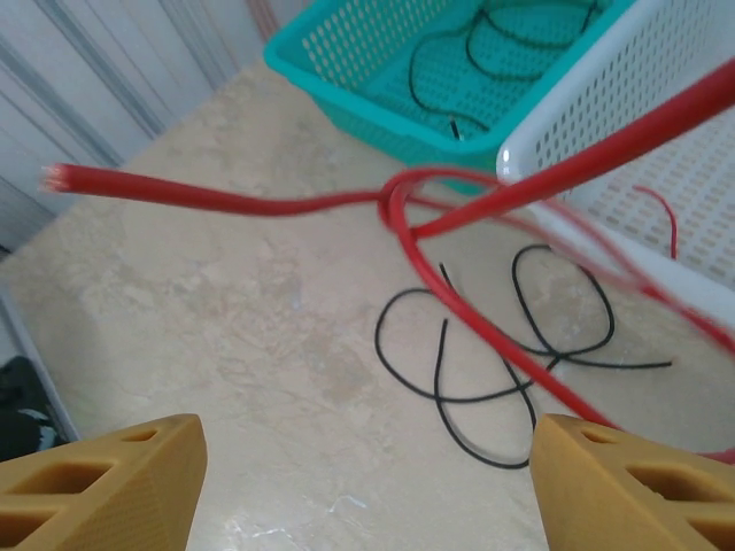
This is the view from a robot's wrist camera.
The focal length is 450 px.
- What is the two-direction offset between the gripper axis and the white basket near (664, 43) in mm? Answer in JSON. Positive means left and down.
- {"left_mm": -243, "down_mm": -75}
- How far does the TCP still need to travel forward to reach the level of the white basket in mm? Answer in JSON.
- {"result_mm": 351}
